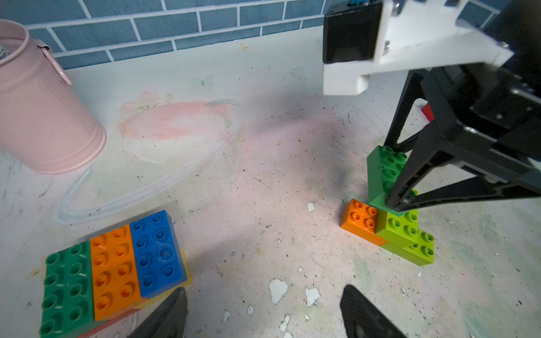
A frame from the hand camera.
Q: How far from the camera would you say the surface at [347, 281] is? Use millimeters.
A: 202 millimeters.
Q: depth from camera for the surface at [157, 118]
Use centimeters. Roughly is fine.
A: 30 centimeters.
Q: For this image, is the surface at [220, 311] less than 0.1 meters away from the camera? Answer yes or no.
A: No.
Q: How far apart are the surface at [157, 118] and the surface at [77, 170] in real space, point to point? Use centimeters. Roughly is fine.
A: 12 centimeters.
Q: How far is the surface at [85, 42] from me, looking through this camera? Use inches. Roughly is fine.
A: 14 inches.
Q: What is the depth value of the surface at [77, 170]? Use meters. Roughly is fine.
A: 0.24 meters.
